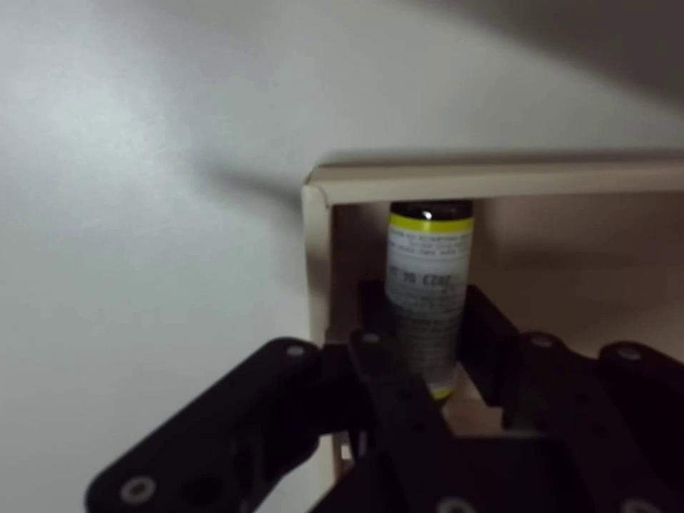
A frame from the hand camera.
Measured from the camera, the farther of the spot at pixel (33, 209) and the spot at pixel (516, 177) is the spot at pixel (33, 209).
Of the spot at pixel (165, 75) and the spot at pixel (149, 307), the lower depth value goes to the spot at pixel (165, 75).
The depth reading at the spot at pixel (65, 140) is 6.5 inches.
